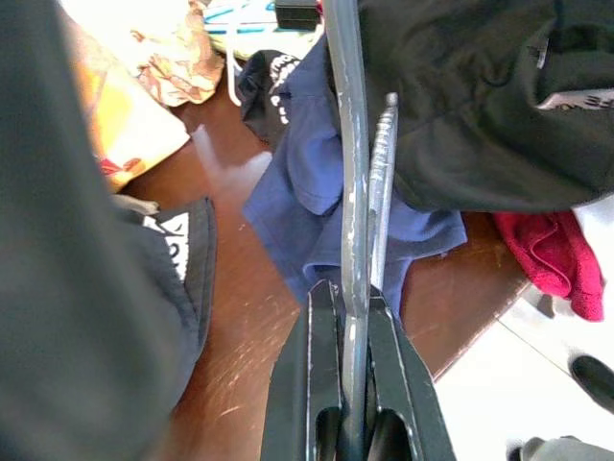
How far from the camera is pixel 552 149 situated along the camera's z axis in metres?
0.23

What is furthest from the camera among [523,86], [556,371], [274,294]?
[556,371]

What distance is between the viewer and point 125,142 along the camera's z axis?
1.317ft

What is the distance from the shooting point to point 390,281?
0.28 meters

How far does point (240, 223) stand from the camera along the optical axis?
1.277 ft

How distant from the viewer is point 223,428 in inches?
11.47

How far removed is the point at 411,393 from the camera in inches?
2.72

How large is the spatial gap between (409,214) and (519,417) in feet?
2.49

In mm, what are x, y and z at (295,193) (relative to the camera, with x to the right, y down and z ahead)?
(-11, -33, 345)

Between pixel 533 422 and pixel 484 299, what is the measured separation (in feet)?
2.37

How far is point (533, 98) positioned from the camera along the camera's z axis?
0.24 meters

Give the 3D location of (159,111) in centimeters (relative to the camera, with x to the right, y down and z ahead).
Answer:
(-16.4, -13.2, 43.0)

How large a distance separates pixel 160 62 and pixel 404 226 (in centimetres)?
38.0

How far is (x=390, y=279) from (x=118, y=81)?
32.9 centimetres

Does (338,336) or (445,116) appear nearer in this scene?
(338,336)

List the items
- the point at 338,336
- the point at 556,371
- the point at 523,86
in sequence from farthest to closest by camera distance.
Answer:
the point at 556,371
the point at 523,86
the point at 338,336

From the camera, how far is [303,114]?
347 millimetres

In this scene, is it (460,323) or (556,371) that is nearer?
(460,323)

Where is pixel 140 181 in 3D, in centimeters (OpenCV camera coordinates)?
(-20.8, -6.3, 48.3)

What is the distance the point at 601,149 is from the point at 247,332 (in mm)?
274

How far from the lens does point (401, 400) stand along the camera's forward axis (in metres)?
0.07

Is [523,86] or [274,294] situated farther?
[274,294]

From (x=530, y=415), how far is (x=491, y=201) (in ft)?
2.52
